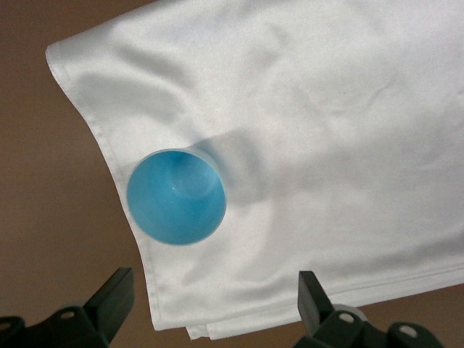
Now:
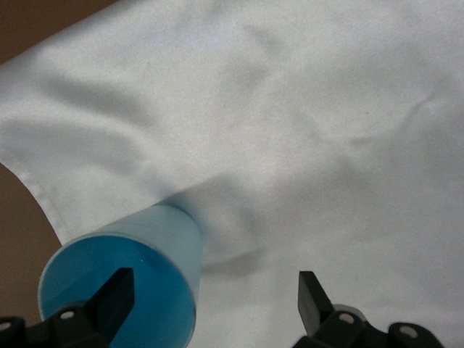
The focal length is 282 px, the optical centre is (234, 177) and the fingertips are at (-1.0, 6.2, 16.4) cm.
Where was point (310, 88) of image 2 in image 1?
[307, 72]
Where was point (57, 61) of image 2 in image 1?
[127, 33]
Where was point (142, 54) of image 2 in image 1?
[189, 34]
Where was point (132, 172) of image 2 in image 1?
[172, 121]
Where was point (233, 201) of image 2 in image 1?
[245, 149]
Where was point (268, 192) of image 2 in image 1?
[271, 143]
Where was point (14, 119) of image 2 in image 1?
[92, 73]
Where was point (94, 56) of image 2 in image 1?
[155, 32]
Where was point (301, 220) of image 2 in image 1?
[293, 166]
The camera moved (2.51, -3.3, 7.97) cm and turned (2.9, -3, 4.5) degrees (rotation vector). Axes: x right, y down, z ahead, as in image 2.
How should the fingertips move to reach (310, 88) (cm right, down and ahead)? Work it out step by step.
Match in image 1: (307, 72)
Lens distortion: small
Corrected for the turn = (307, 72) rotated by (-2.9, 3, -4.5) degrees = (314, 81)
Shift in y = 81 - 88 = -7 px, too small to triangulate
Estimated depth ≈ 18.6 cm
Right of the camera = (x - centre x) × depth / focal length = (310 - 234) × 18.6 / 282 = 5.0 cm
Down from the camera = (y - centre y) × depth / focal length = (88 - 177) × 18.6 / 282 = -5.9 cm
From the fingertips = (right, down, depth) - fingertips = (5.0, -5.9, 18.6) - (-1.0, 6.2, 16.4) = (6.0, -12.1, 2.2) cm
Would closing now pinch that exact spot? no
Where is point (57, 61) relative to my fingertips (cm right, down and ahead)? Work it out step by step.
Match in image 1: (127, 33)
Lens distortion: small
Corrected for the turn = (127, 33) rotated by (-2.9, 3, -4.5) degrees = (136, 61)
Shift in x = 136 - 57 = 79 px
Pixels from centre = 136 - 234 = -98 px
Depth = (focal length × move right - pixels from centre × move ahead) / shift = (282 × 2.51 - (-98) × 7.97) / 79 = (707.82 - (-781.06)) / 79 = 1488.88 / 79 = 18.8 cm
Right of the camera = (x - centre x) × depth / focal length = (57 - 234) × 18.8 / 282 = -11.8 cm
Down from the camera = (y - centre y) × depth / focal length = (61 - 177) × 18.8 / 282 = -7.7 cm
From the fingertips = (right, down, depth) - fingertips = (-11.8, -7.7, 18.8) - (-1.0, 6.2, 16.4) = (-10.8, -13.9, 2.4) cm
Would closing now pinch that exact spot? no
